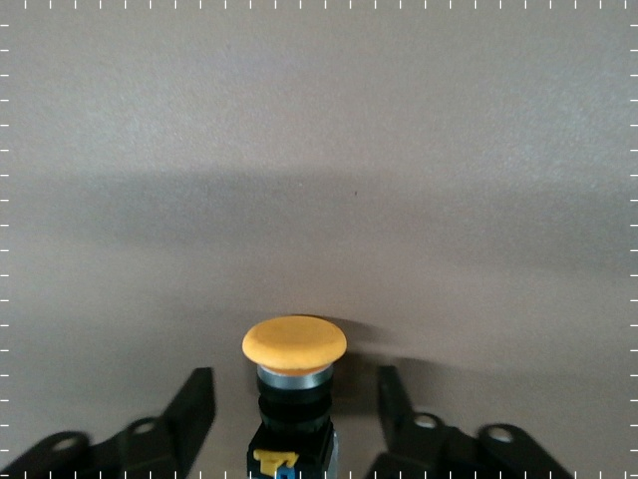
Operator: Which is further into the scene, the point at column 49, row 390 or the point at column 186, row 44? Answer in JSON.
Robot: {"estimate": "point at column 49, row 390"}
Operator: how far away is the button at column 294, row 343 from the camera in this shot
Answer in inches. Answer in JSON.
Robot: {"estimate_in": 5.5}
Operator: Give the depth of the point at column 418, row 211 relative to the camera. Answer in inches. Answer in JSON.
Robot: {"estimate_in": 5.7}
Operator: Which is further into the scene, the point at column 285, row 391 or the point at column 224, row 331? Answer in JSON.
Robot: {"estimate": "point at column 224, row 331"}
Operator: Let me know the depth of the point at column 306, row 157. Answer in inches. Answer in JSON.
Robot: {"estimate_in": 5.9}
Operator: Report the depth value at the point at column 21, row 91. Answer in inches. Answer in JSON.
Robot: {"estimate_in": 6.6}
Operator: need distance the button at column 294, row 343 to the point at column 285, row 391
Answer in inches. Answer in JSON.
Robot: {"estimate_in": 0.7}
